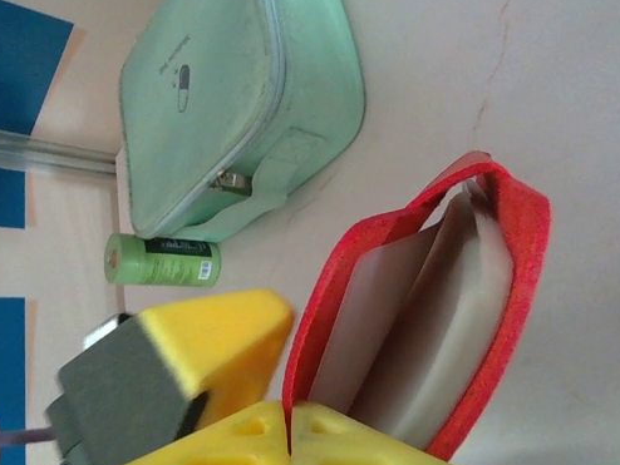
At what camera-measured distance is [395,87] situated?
35.0 cm

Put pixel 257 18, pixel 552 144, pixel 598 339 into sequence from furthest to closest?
1. pixel 257 18
2. pixel 552 144
3. pixel 598 339

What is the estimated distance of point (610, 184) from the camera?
0.241 meters

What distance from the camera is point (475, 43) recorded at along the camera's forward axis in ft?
1.003

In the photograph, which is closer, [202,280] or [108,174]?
[202,280]

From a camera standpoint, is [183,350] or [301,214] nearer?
[183,350]

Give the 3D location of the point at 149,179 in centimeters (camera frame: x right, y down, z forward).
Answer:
(-15.0, -4.9, 45.6)

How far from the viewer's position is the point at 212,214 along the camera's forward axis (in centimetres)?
41.6

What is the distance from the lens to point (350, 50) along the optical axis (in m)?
0.373

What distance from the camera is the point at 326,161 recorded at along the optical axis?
1.269 feet

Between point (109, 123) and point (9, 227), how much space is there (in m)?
0.217

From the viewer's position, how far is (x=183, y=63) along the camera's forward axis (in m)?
0.423

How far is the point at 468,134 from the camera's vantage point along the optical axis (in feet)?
0.993

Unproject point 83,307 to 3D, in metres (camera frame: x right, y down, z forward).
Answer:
(-0.346, 0.115, 0.729)

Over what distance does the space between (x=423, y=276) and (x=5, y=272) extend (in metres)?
0.730

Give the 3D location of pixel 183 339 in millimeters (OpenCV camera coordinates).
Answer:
(-32, 27, 121)

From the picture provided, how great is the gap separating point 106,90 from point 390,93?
0.490 metres

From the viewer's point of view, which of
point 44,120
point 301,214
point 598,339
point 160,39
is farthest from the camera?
point 44,120

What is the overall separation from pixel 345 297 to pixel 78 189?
2.641 feet

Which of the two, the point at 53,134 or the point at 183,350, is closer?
the point at 183,350

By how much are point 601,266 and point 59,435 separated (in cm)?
23.9

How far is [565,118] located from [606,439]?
0.515 ft

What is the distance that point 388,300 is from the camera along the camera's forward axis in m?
0.110
